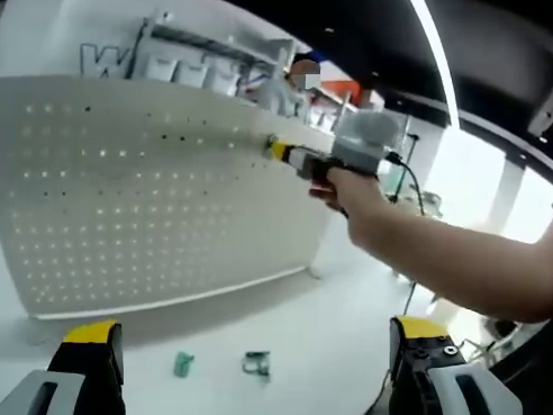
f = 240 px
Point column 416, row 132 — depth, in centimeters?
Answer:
463 centimeters
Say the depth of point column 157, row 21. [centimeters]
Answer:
138 centimeters
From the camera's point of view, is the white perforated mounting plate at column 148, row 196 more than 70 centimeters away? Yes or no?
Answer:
No
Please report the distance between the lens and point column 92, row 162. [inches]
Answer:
9 inches
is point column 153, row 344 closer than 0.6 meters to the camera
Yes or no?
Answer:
Yes
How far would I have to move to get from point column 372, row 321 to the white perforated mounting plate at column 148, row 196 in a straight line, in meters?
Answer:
0.58 meters
